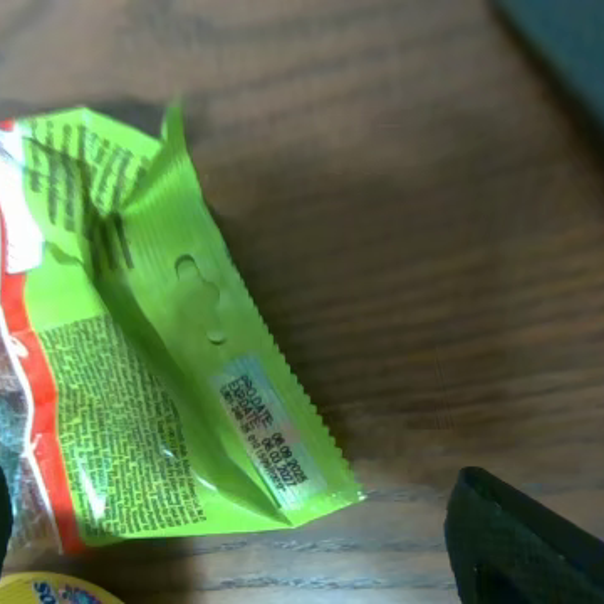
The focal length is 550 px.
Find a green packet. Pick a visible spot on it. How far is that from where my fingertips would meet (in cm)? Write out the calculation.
Where the fingertips would meet: at (219, 496), depth ≈ 9.5 cm
Green packet: at (15, 326), depth ≈ 15.4 cm
Ahead = object depth - fingertip depth = 15.4 - 9.5 = 5.9 cm
Right of the fingertips ≈ -5.8 cm
Down from the fingertips ≈ -2.7 cm
Distance = √(ahead² + right² + down²) = √(5.9² + (-5.8)² + (-2.7)²) = 8.7 cm
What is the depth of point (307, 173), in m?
0.167
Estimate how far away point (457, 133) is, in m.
0.154
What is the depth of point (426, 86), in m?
0.159
